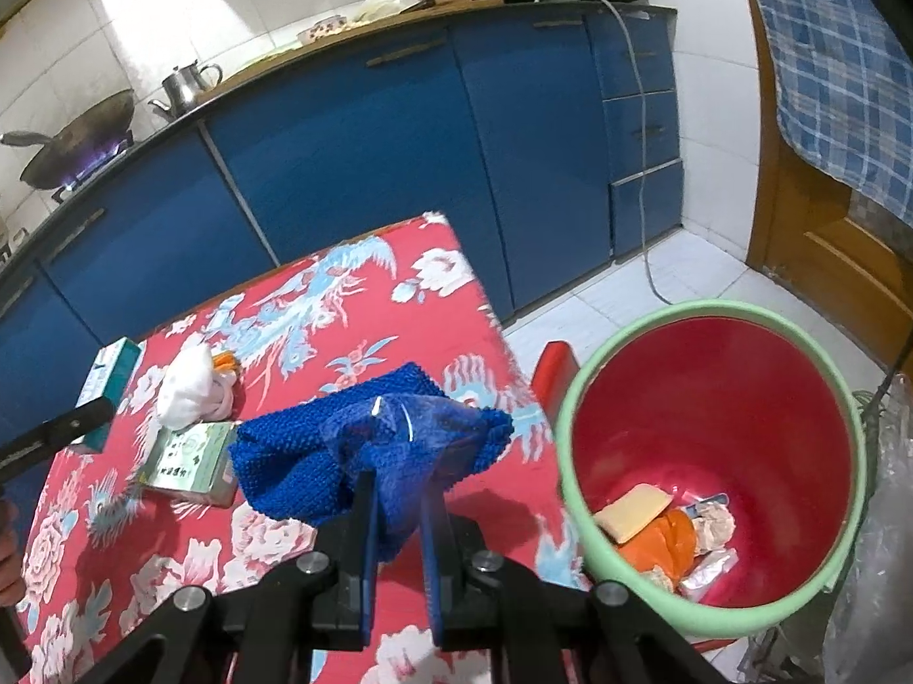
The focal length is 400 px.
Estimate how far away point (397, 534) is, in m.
0.114
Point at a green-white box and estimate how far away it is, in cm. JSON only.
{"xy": [192, 465], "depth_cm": 25.0}
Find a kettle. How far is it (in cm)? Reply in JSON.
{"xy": [185, 88], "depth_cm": 69.0}
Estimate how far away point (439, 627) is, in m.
0.065
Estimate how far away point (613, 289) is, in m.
1.003
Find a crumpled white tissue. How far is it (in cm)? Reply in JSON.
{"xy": [188, 390], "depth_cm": 26.9}
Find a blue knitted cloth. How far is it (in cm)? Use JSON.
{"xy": [336, 465], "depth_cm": 12.4}
